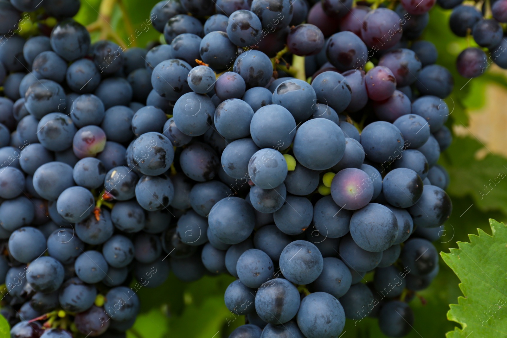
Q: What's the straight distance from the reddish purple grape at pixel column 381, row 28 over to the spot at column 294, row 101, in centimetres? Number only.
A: 5.3
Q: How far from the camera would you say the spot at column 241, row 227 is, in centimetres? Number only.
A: 18.2
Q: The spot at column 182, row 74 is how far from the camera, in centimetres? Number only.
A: 19.1
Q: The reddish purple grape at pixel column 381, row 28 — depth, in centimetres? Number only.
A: 20.7
